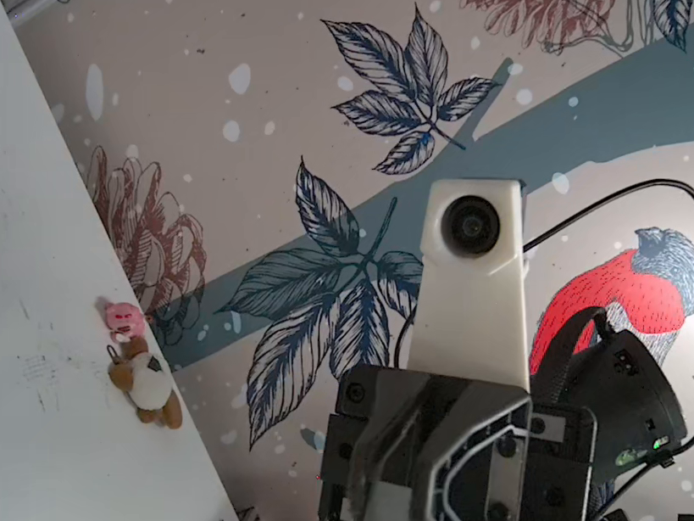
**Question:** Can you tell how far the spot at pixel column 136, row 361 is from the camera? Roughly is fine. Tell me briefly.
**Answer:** Approximately 24 in.

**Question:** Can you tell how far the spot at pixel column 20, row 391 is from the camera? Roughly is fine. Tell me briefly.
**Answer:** Approximately 18 in.

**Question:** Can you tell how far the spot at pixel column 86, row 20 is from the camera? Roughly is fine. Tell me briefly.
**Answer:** Approximately 31 in.

